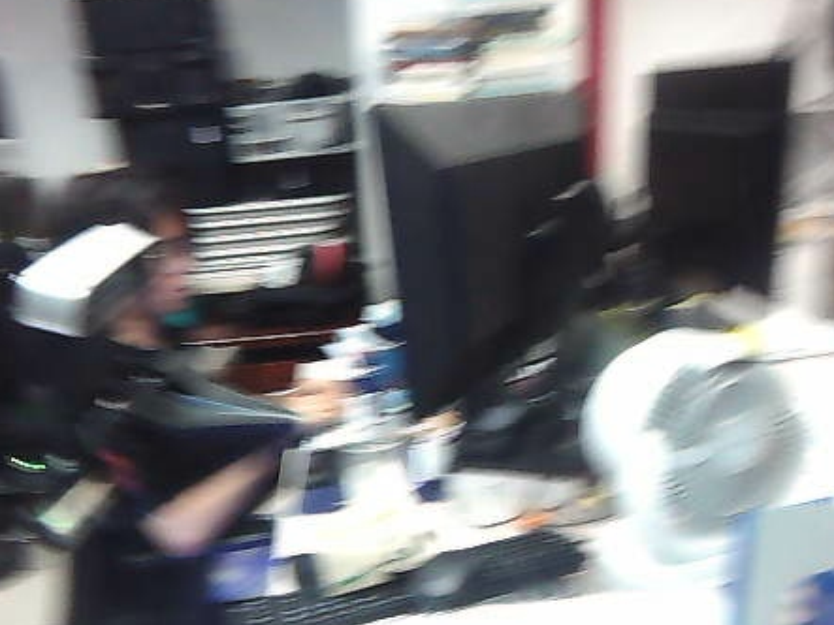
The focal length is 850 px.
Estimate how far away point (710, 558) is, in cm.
100.4
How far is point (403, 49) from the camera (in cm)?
287.5
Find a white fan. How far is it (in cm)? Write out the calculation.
Location: (693, 432)
Edges: (597, 471), (800, 429)
Span in pixels = √((800 − 597)² + (471 − 429)²) = 207 px
Real span ≈ 22.3 cm
Depth = focal length × real span ÷ span in pixels = 850 × 22.3 ÷ 207 = 91.6 cm
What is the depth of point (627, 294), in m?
1.74
